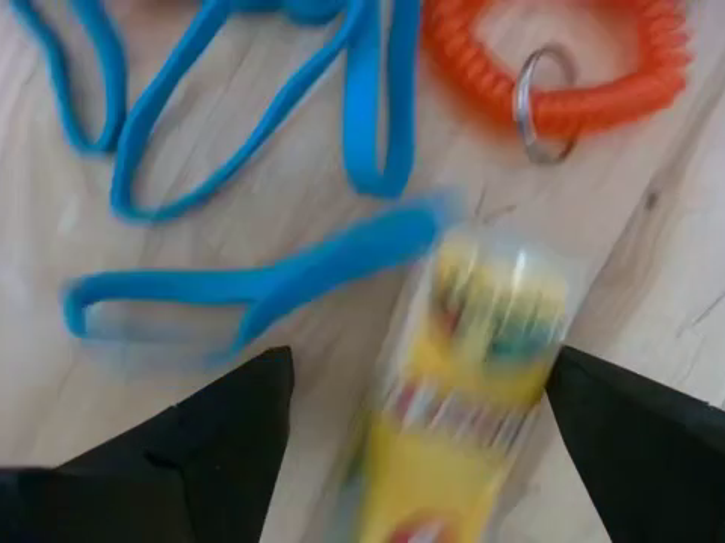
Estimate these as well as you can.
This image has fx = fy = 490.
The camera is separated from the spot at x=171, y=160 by 0.101m.
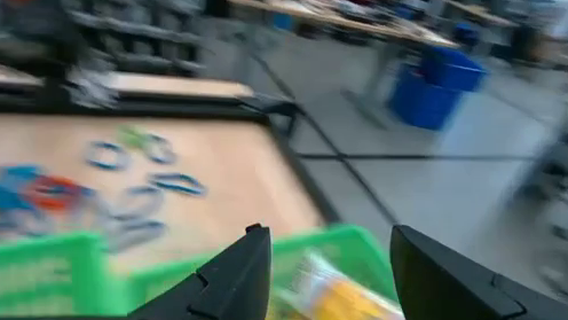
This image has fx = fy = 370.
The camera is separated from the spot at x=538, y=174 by 2.602m.
